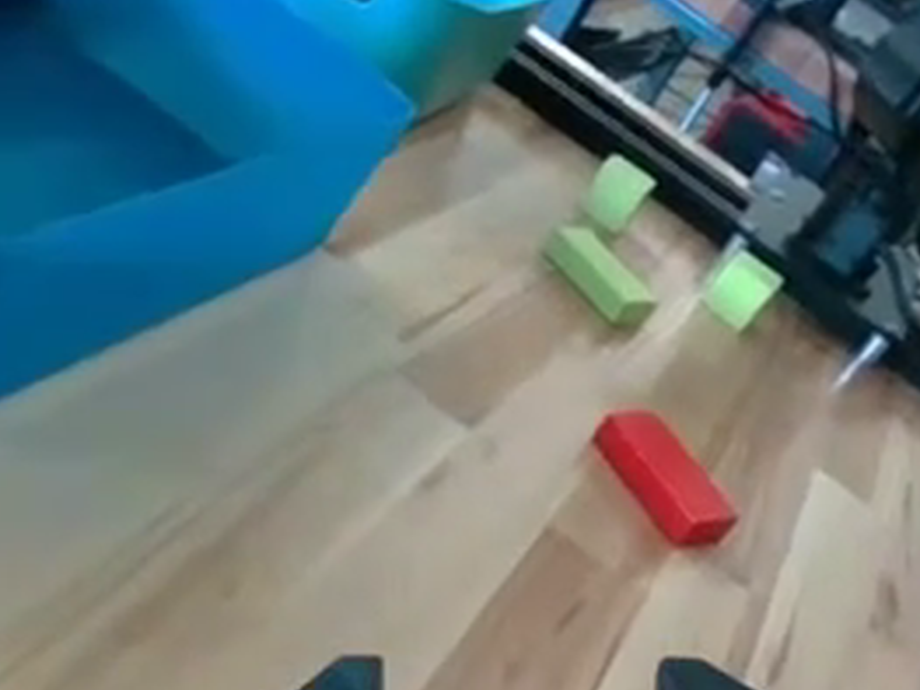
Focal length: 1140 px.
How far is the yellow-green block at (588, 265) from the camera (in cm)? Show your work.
Actual span ≈ 6.4 cm
Opposite edges: (555, 232), (641, 318)
Span in pixels = √((641 - 555)² + (318 - 232)²) = 122 px
Depth = focal length · actual span / span in pixels = 1140 · 6.4 / 122 = 59.8 cm
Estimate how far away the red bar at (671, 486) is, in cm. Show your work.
Actual span ≈ 6.5 cm
Opposite edges: (615, 415), (716, 541)
Span in pixels = √((716 - 615)² + (541 - 415)²) = 161 px
Depth = focal length · actual span / span in pixels = 1140 · 6.5 / 161 = 46.0 cm
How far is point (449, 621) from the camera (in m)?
0.349
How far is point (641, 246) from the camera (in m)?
0.666
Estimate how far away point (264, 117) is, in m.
0.475
